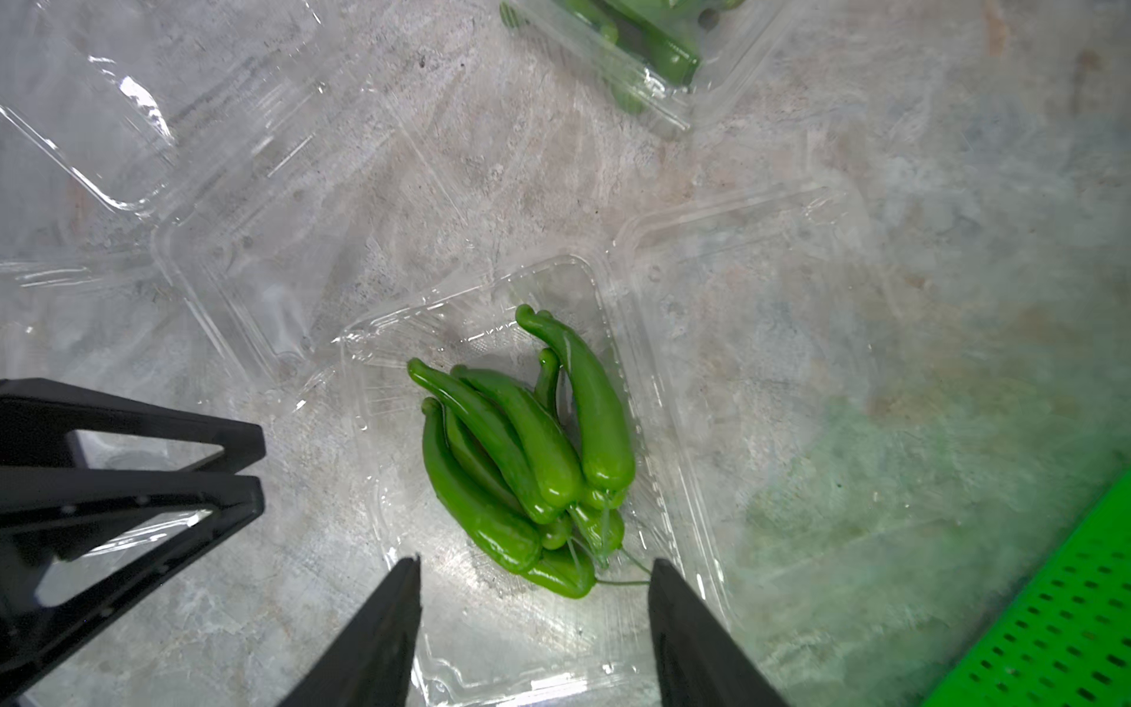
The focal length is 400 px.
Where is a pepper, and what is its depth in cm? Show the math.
Position in the image: (500, 531)
Edge pixels: (423, 430), (530, 569)
Size in the image = √((530 - 423)² + (569 - 430)²) = 175 px
Actual size ≈ 8.4 cm
Distance = focal length × actual size / size in the image = 400 × 8.4 / 175 = 19.2 cm
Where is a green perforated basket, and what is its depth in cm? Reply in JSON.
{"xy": [1011, 661], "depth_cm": 17.2}
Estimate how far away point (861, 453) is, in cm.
20.4
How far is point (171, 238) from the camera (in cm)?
27.4
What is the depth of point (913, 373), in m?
0.20
